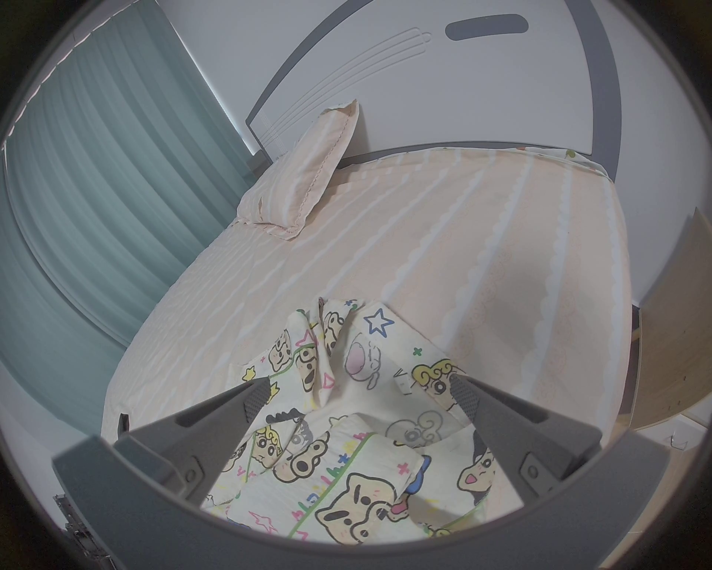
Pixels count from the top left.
In camera coordinates, the surface at x=289, y=151 has a depth of 692 millimeters.
From the lens, the surface at x=348, y=306 is about 190 millimeters away.
From the lens, the surface at x=281, y=396 is about 158 millimeters away.
The distance from the camera to the surface at x=424, y=341 is 160 millimeters.
A straight line from the surface at x=407, y=387 to the surface at x=424, y=341 would be 43 millimeters long.
The direct distance between the surface at x=501, y=351 and the surface at x=348, y=306 works out to 143 millimeters.
Between the surface at x=457, y=394 and the surface at x=501, y=351, the one that lies farther from the camera is the surface at x=501, y=351.
